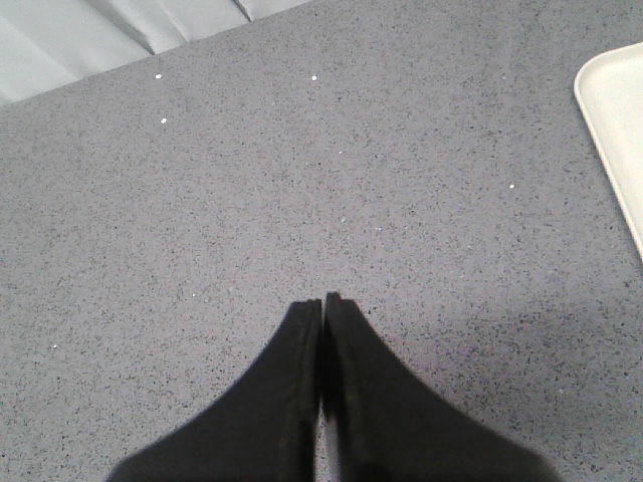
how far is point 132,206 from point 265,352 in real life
0.487 meters
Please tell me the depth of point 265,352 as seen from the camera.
0.092 meters
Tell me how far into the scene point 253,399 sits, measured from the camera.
0.075 meters
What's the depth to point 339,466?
0.085 meters
